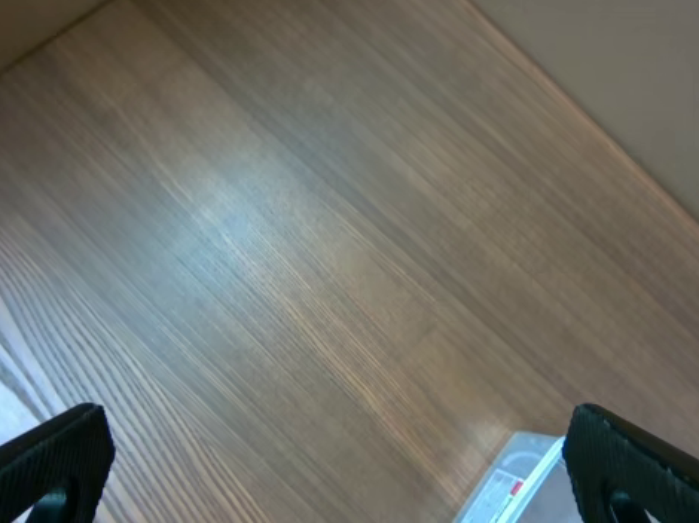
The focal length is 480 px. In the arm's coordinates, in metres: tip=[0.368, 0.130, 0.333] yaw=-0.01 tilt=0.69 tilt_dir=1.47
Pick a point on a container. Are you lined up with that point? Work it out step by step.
Container: pixel (522, 492)
Going straight down, the gripper lands at: (309, 381)
Gap right in the picture ≈ 0.153 m
Gap up in the picture ≈ -0.073 m
Picture right, in the arm's axes = (cos(yaw), sin(yaw)) = (cos(-0.01), sin(-0.01)) = (1.000, -0.010)
Picture up, in the arm's axes = (-sin(yaw), cos(yaw)) = (0.010, 1.000)
Move = gap right × picture right + gap up × picture up = 0.153 × (1.000, -0.010) + (-0.073) × (0.010, 1.000) = (0.152, -0.075) m
New position = tip + move = (0.368, 0.130) + (0.152, -0.075) = (0.520, 0.055) m
Length of the move = √(0.152² + (-0.075)²) = 0.169 m
Lined up (within 0.02 m)? 0.169 ≥ 0.02, so no
